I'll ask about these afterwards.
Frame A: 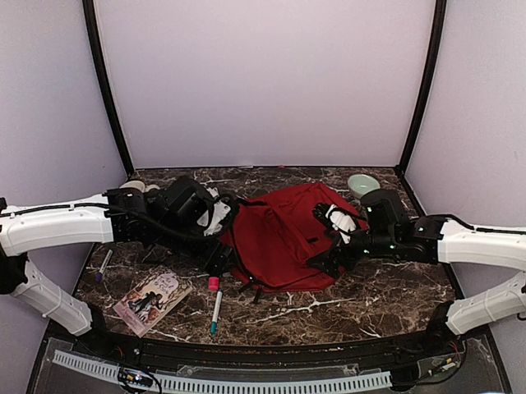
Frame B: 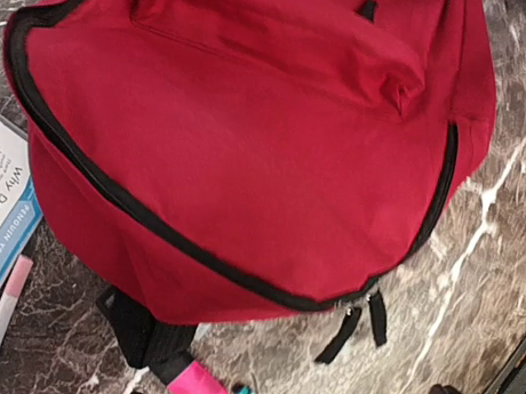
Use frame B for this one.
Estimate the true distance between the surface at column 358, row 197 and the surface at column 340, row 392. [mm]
Close to 137 millimeters.

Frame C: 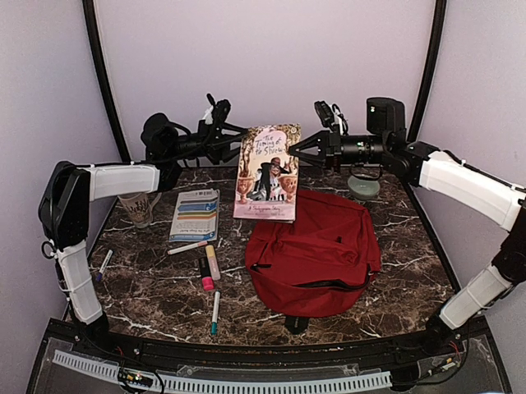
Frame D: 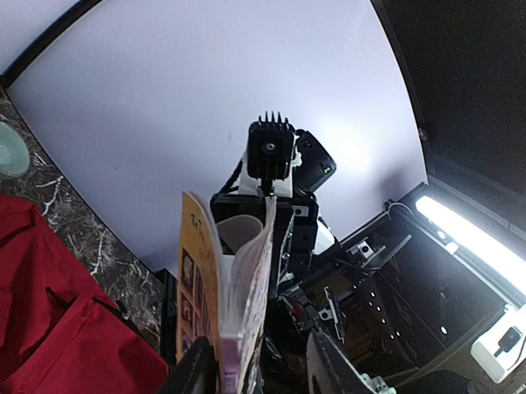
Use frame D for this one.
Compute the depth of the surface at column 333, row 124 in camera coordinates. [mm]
748 millimeters.

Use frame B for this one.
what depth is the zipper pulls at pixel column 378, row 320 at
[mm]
232 millimeters, roughly.

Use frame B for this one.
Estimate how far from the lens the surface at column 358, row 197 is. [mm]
Maybe 249 millimeters.

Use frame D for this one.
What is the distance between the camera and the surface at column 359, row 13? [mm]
626 millimeters or so.

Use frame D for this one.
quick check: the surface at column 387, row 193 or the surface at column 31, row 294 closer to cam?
Going with the surface at column 31, row 294.

